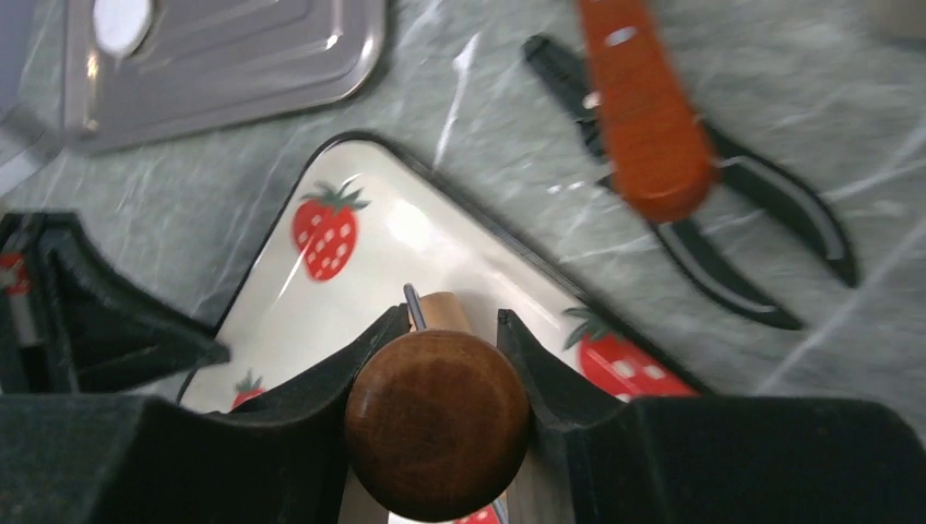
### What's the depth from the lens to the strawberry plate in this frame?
27.5 centimeters

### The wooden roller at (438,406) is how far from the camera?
7.3 centimeters

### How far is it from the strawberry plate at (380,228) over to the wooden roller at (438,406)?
21.1 centimeters

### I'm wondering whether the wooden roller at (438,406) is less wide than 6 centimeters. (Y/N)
Y

